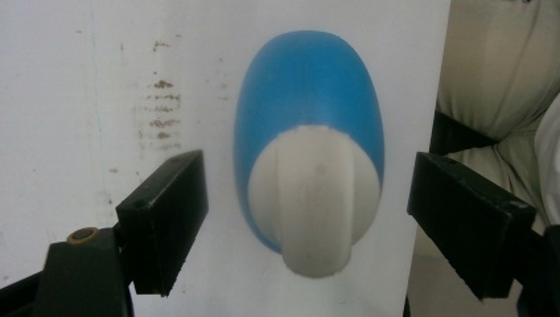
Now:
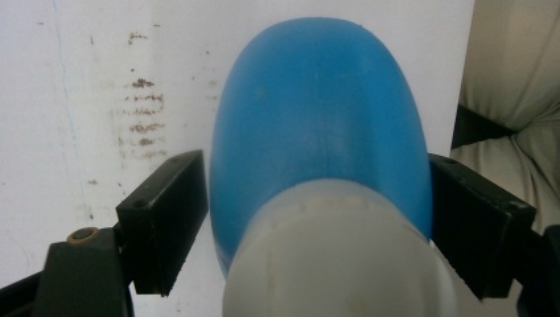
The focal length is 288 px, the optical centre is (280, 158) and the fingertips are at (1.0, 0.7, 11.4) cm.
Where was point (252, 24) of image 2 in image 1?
[260, 36]
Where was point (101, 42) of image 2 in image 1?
[129, 49]
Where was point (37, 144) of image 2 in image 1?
[67, 135]
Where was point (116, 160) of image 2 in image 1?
[136, 151]
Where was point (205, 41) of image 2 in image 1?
[219, 50]
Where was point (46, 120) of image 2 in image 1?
[77, 115]
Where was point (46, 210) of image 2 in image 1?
[70, 195]
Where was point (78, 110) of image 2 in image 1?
[105, 106]
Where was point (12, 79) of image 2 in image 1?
[51, 78]
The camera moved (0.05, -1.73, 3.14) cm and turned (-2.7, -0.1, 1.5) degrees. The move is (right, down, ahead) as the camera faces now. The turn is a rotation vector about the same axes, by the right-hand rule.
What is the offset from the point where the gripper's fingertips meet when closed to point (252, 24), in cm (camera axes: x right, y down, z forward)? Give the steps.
Same point in image 1: (260, 36)
Lens distortion: small
Without the rotation = (260, 36) rotated by (2.7, 0.1, -1.5) degrees = (257, 20)
Shift in x = 257 - 252 = 5 px, too small to triangulate
Depth: about 20.5 cm
Right of the camera = (x - centre x) * depth / focal length = (252 - 280) * 20.5 / 288 = -2.0 cm
Down from the camera = (y - centre y) * depth / focal length = (24 - 158) * 20.5 / 288 = -9.5 cm
From the fingertips = (right, down, depth) - fingertips = (-2.0, -9.5, 20.5) - (1.0, 0.7, 11.4) = (-3.0, -10.2, 9.1) cm
Would closing now pinch that exact spot? no
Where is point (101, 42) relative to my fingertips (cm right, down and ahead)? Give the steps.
Same point in image 1: (129, 49)
Lens distortion: small
Without the rotation = (129, 49) rotated by (2.7, 0.1, -1.5) degrees = (124, 37)
Shift in x = 124 - 101 = 23 px
Pixels from centre = 124 - 280 = -156 px
Depth = (focal length * move right - pixels from centre * move ahead) / shift = (288 * 0.05 - (-156) * 3.14) / 23 = (14.4 - (-489.84)) / 23 = 504.24 / 23 = 21.9 cm
Right of the camera: about -13.8 cm
Down from the camera: about -8.9 cm
From the fingertips = (right, down, depth) - fingertips = (-13.8, -8.9, 21.9) - (1.0, 0.7, 11.4) = (-14.8, -9.6, 10.5) cm
Would closing now pinch that exact spot? no
